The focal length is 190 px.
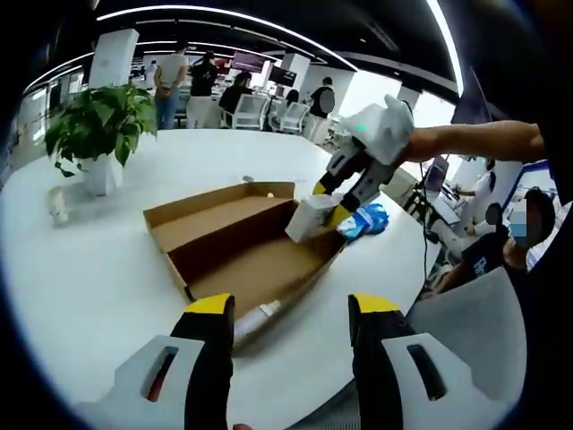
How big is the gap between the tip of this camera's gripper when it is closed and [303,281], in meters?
0.25

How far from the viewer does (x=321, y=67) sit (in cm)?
513.8

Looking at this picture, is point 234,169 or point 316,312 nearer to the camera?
point 316,312

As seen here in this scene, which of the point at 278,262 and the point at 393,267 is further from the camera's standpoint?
the point at 393,267

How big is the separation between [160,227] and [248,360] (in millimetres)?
295

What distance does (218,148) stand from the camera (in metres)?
0.74

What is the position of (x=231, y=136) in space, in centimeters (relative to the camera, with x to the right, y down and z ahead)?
(-33.0, -40.9, 91.2)

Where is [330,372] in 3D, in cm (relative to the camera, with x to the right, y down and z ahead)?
(6.1, 25.7, 22.3)

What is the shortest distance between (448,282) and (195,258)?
3.539 ft

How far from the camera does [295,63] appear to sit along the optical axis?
4.86 meters

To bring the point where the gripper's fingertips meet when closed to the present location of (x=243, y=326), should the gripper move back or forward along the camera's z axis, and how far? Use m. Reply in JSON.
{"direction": "forward", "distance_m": 0.106}

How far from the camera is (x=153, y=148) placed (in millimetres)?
595

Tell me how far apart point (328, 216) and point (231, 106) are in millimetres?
2708

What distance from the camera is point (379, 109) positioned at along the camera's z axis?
17.5 centimetres

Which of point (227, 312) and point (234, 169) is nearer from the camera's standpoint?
point (227, 312)

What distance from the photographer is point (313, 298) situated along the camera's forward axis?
1.107 feet

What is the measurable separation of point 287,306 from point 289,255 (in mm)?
130

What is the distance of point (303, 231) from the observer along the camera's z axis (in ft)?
0.85

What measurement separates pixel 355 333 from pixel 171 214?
398 mm

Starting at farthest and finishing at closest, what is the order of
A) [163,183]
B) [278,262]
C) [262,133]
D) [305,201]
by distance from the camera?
[262,133], [163,183], [278,262], [305,201]

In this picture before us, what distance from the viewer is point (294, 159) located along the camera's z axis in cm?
87.9

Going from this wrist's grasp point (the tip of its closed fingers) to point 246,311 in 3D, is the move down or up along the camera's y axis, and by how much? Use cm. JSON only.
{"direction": "down", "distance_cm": 11.0}

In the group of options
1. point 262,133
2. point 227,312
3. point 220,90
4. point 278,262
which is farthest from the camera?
point 220,90

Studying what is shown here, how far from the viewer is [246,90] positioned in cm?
224.0

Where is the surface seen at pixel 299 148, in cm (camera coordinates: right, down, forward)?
(3.5, -38.3, 106.5)

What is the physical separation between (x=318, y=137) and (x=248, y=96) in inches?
78.99

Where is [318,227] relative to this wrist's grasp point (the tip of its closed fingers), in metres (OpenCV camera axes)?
(0.039, -0.031, 0.149)
